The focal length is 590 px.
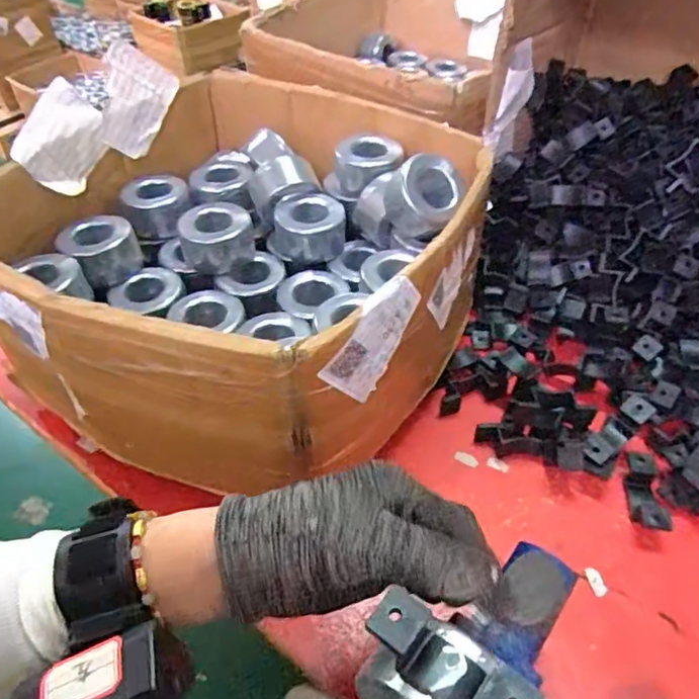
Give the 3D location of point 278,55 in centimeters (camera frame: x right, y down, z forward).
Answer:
(-8.2, -34.3, 68.5)

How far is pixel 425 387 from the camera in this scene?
1.586 feet

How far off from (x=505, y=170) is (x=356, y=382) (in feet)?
1.154

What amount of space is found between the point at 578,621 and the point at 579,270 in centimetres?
31.9

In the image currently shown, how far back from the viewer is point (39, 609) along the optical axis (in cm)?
27.4

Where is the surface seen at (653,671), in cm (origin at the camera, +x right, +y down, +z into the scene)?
(18.9, 20.0, 36.5)

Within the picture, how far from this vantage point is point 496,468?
47.2 cm

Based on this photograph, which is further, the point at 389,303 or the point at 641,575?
the point at 641,575

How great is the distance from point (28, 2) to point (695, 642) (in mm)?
2697

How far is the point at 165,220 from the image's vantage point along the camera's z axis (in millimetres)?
551

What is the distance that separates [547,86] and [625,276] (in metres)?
0.240

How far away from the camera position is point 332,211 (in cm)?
53.3

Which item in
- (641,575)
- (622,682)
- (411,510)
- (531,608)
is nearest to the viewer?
(411,510)

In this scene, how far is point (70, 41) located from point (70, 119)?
2348 mm

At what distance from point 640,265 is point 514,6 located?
0.903 feet

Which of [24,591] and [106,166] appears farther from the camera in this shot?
[106,166]

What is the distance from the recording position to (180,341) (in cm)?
33.2

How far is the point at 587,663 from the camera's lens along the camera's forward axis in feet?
1.196

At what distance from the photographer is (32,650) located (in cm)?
27.2

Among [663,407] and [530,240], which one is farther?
[530,240]

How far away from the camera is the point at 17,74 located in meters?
2.241

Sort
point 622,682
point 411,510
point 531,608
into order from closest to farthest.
point 411,510
point 531,608
point 622,682

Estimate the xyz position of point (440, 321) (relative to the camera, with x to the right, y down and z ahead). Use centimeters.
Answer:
(6.9, -2.2, 44.4)
